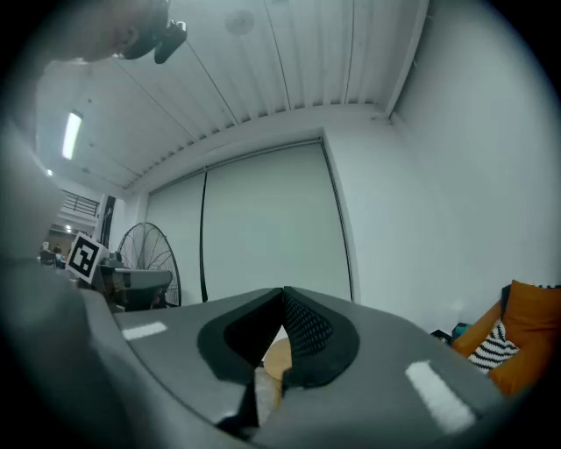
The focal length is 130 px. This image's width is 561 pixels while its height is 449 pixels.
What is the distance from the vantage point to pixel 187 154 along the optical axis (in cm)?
171.5

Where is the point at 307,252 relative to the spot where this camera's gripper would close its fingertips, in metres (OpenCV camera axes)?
(0.262, 0.242, 1.190)

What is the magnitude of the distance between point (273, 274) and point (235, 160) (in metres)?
1.617

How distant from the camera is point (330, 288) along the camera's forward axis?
3.833 feet

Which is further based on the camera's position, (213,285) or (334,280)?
(213,285)

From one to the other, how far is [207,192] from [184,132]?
1002 millimetres

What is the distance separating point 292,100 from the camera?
126.8 cm

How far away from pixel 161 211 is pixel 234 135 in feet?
6.311

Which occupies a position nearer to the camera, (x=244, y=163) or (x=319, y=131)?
(x=319, y=131)

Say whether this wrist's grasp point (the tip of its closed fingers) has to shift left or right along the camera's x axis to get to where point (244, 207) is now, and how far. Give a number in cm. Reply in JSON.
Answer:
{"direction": "left", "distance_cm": 43.8}

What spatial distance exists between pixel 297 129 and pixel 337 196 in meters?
0.948

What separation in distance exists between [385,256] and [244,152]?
80.94 inches

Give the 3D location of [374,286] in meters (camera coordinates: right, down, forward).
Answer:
(0.779, 0.534, 0.916)

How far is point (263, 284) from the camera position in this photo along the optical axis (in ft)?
4.307

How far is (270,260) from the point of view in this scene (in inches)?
53.32

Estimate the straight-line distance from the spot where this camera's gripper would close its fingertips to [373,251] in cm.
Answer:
119.6

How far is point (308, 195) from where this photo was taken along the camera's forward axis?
1428mm

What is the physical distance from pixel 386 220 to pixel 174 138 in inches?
115.65

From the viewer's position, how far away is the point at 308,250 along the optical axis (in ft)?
4.255

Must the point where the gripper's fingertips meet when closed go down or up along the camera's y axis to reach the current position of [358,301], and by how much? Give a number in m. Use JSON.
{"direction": "down", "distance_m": 0.634}

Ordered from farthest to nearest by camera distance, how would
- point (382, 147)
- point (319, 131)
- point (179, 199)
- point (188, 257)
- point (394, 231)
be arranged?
point (179, 199) > point (188, 257) > point (319, 131) > point (382, 147) > point (394, 231)

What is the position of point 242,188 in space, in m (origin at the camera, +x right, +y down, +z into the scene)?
(-0.508, -0.447, 1.640)

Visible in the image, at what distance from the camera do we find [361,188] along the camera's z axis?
3.686 ft

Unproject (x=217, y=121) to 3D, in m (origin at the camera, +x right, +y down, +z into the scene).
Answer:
(-0.870, -1.379, 1.440)

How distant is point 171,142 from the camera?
156.4cm

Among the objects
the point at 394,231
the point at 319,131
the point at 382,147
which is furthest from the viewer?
the point at 319,131

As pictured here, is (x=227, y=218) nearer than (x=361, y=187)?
No
